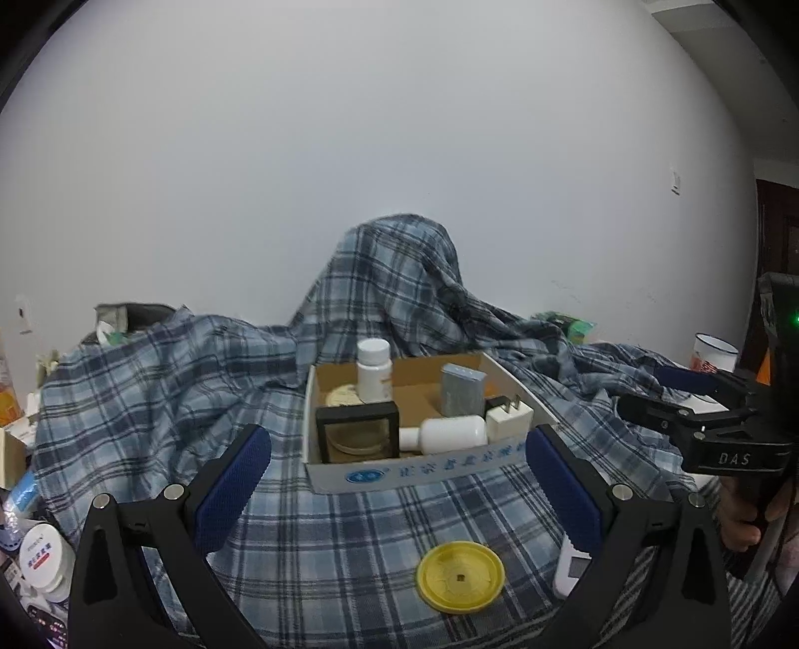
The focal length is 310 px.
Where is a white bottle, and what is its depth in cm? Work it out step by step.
Location: (373, 350)
Edge pixels: (357, 370), (391, 370)
Size in the image = 391 − 357 = 34 px
True size ≈ 3.2 cm
Distance from the camera = focal length × true size ÷ size in the image = 310 × 3.2 ÷ 34 = 29.2 cm
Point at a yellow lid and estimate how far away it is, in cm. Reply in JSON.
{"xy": [459, 577], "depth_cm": 15.6}
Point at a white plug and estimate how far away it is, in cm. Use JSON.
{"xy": [509, 420], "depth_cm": 26.8}
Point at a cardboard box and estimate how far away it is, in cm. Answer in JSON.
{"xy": [417, 395], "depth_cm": 39.9}
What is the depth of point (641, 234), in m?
0.716
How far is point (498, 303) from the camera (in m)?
0.650
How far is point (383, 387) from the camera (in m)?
0.286
